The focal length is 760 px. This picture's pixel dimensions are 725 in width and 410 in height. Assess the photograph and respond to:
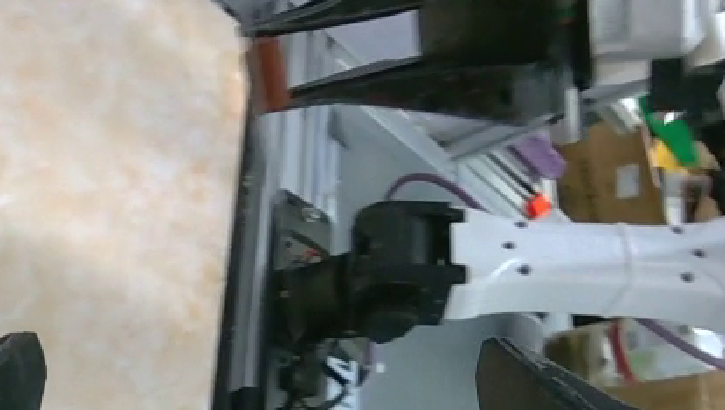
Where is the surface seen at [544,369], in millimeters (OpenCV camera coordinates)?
(28, 26, 122)

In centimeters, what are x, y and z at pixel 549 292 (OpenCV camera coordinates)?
(12.0, 5.8, 51.4)

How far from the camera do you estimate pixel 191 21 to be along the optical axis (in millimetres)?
626

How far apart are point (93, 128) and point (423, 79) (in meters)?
0.298

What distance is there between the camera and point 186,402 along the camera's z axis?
0.491 metres

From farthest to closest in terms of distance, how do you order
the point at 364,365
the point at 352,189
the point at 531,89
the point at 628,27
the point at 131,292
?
the point at 352,189 → the point at 364,365 → the point at 131,292 → the point at 531,89 → the point at 628,27

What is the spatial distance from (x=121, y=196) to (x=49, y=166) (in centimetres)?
5.7

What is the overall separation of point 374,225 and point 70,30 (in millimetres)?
253

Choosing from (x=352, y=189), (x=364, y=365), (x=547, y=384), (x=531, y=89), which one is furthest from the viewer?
(x=352, y=189)

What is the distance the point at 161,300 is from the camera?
0.502 m

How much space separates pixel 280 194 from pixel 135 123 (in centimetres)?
14.6

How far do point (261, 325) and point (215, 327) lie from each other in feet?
0.125

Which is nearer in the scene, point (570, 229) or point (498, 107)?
point (498, 107)

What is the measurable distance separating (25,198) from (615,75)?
348 mm

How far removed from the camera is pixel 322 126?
28.70 inches

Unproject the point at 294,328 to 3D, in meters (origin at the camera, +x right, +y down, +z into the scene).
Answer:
(-0.053, 0.095, 0.571)

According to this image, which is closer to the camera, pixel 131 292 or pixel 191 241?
pixel 131 292

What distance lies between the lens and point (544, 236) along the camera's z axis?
0.524 metres

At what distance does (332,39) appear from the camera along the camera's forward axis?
80.2cm

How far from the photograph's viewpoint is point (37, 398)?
141 mm

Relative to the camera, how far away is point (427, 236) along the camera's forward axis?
51.7cm

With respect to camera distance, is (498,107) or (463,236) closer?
(498,107)

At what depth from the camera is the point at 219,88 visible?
24.82 inches
